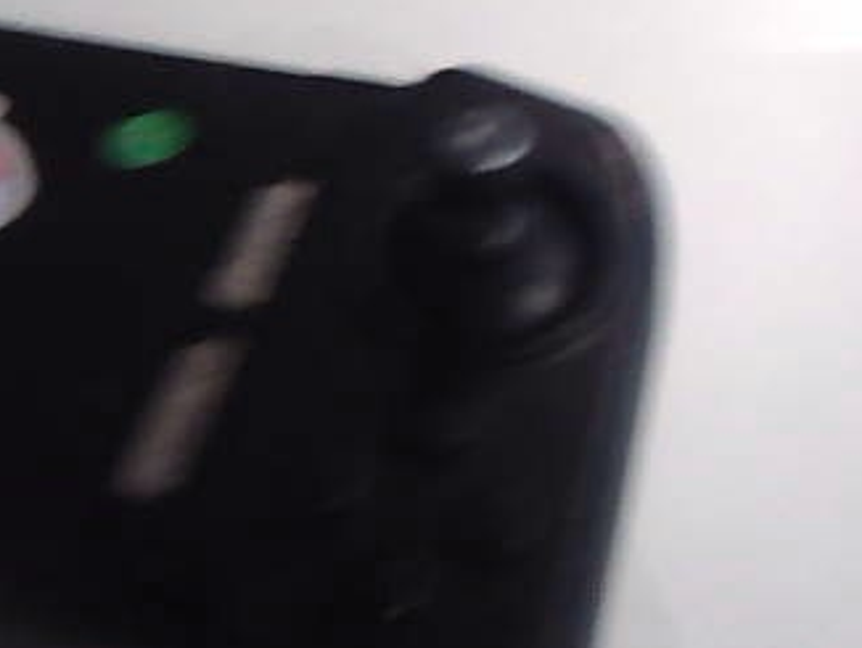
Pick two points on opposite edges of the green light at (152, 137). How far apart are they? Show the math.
Real size ≈ 1.3 cm
Edges: (102, 150), (195, 127)
Size in the image = √((195 - 102)² + (150 - 127)²) = 96 px
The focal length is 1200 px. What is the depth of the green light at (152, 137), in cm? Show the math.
Depth = focal length · real size / size in the image = 1200 · 1.3 / 96 = 16.2 cm
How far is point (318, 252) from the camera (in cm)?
15.4
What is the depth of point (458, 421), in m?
0.13
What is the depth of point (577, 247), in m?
0.14
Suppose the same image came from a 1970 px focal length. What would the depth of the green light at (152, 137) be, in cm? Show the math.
Depth = focal length · real size / size in the image = 1970 · 1.3 / 96 = 26.7 cm
